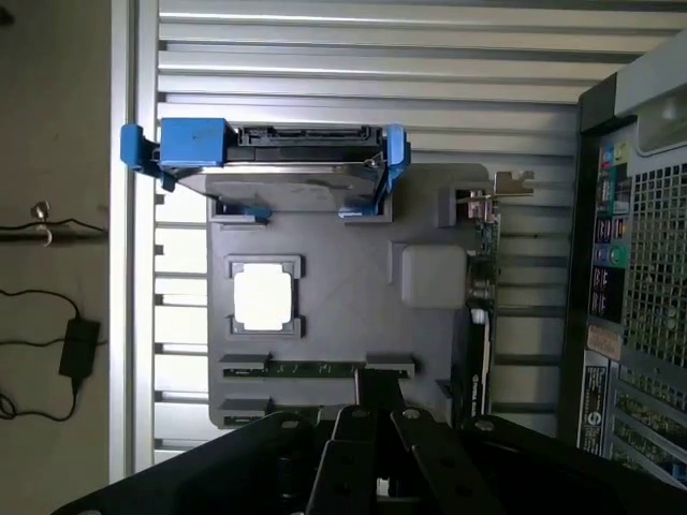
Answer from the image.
When you look at this picture and think about how far things are from the camera, which would you say is nearer, the surface at (24, 386) or the surface at (152, 78)? Should be the surface at (152, 78).
When you look at this picture and think about how far things are from the camera, which would you say is nearer, the surface at (251, 64) or the surface at (106, 256)? Should be the surface at (251, 64).
When you look at this picture and think about how far things are from the camera, which would you say is nearer, the surface at (437, 453) or the surface at (248, 384)? Should be the surface at (437, 453).
i need the depth for the surface at (209, 293) About 33.1 cm from the camera.
How far apart are the surface at (248, 384) and the surface at (251, 64) in real space, point to point? 25.2 cm or so.
